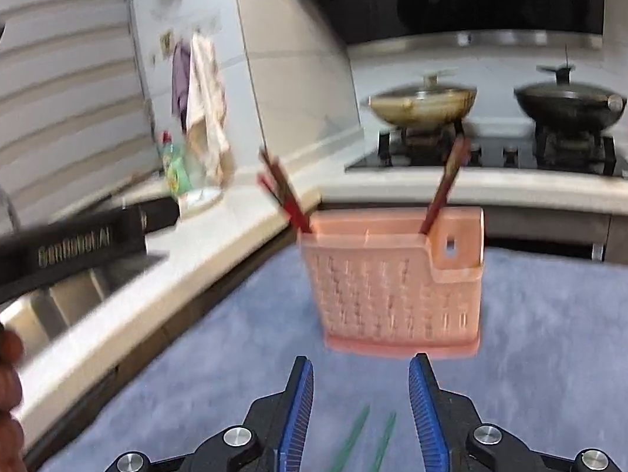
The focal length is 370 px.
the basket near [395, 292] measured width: 17.7cm.
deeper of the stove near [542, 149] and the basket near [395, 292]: The stove.
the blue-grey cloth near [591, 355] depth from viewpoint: 34.5cm.
